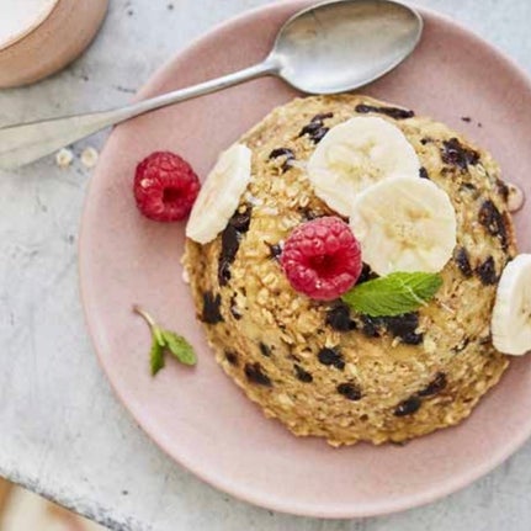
Length of the banana slice on cake seen at <359, 160>?

The true length of the banana slice on cake seen at <359, 160>, not its pixel size, is 3.2 cm.

Jaw opening for the raspberry seen at <322, 259>?

Edge to edge, the raspberry seen at <322, 259> spans 2.3 cm.

How wide is the cake golden crust seen at <330, 336> where the fingers would close on it?

The cake golden crust seen at <330, 336> has a width of 10.9 cm.

Length of the chocolate chip seen at <232, 243>?

The true length of the chocolate chip seen at <232, 243>, not its pixel size, is 2.5 cm.

Longest visible extent of the mint sprig seen at <393, 293>?

Measured along its longest side, the mint sprig seen at <393, 293> is about 2.9 cm.

